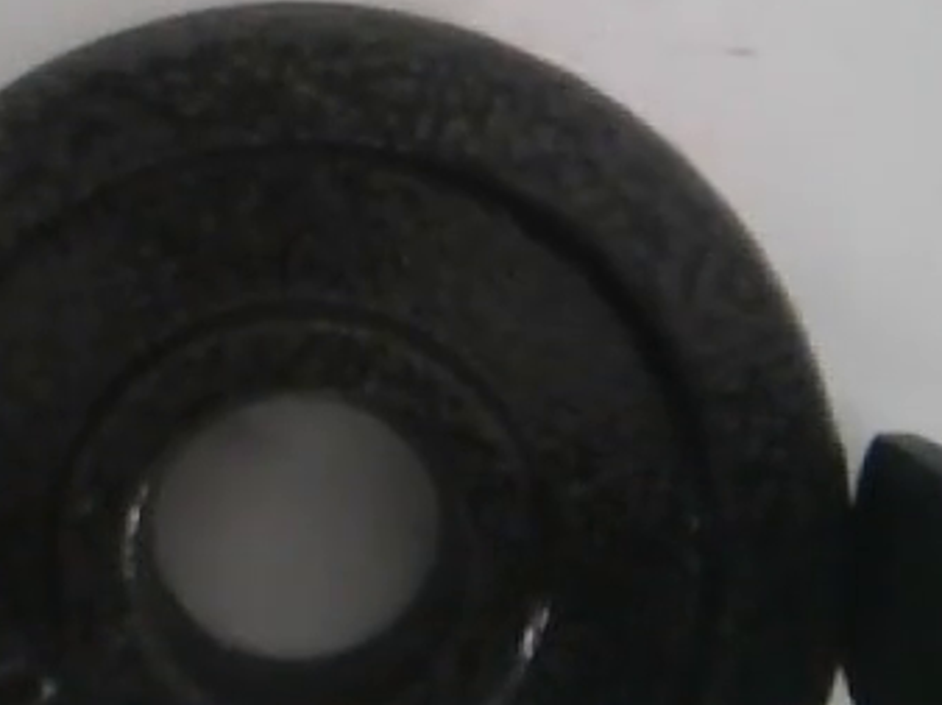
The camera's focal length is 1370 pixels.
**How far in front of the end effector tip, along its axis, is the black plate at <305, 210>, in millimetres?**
Approximately 5 millimetres

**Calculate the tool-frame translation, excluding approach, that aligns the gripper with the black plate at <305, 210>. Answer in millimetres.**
3 millimetres right / 31 millimetres up

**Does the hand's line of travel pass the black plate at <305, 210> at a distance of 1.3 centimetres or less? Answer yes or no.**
No

